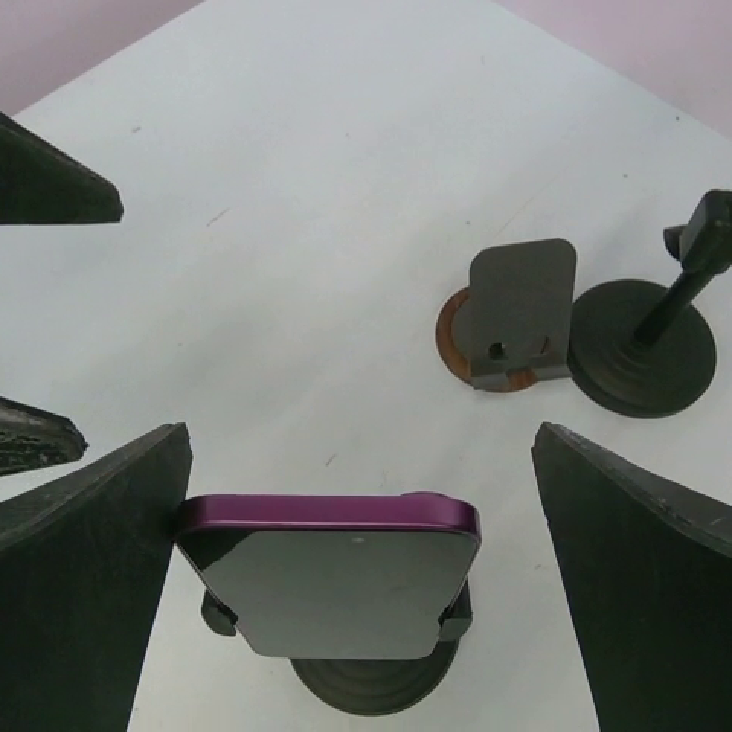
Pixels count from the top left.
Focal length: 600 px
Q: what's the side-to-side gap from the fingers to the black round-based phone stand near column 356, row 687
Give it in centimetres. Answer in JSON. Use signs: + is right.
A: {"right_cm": -0.4}
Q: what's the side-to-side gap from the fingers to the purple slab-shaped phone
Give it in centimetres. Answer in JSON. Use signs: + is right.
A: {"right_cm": -1.0}
